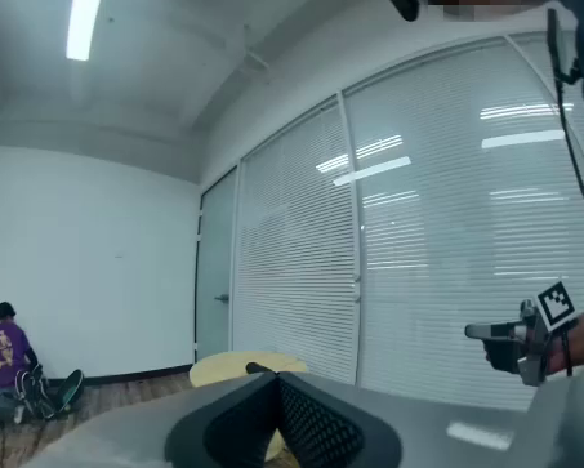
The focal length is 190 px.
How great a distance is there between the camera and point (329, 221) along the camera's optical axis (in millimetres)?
1094

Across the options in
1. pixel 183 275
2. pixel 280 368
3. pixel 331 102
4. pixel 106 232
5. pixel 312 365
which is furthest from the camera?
pixel 183 275

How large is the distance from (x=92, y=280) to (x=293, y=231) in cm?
206.6

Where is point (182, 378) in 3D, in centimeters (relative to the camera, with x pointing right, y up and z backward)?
(-125.6, -165.0, -164.1)

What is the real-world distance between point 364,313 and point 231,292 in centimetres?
111.0

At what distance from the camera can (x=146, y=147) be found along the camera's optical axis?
2036 mm

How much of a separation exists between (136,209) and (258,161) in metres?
1.501

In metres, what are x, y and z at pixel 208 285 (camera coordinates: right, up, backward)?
(-0.900, -0.541, -1.913)

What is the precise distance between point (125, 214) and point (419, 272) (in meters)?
2.598

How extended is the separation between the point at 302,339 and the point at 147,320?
180.9cm

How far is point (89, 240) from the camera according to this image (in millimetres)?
1403

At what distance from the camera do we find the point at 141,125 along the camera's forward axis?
202.2cm

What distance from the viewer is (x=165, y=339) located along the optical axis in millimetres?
1734

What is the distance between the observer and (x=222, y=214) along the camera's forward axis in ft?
6.381

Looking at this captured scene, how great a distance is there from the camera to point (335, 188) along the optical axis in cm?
110.8

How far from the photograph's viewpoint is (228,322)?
1473 mm

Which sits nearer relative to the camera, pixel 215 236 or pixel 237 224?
pixel 237 224

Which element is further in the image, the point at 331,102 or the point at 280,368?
the point at 331,102

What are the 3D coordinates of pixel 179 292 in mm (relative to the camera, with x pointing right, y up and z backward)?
(-1327, -659, -1996)

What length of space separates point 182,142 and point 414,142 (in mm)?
2714

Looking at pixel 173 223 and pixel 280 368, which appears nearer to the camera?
pixel 280 368

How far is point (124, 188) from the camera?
5.811ft

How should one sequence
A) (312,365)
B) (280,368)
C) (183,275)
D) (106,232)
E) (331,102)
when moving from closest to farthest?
(280,368) < (312,365) < (331,102) < (106,232) < (183,275)
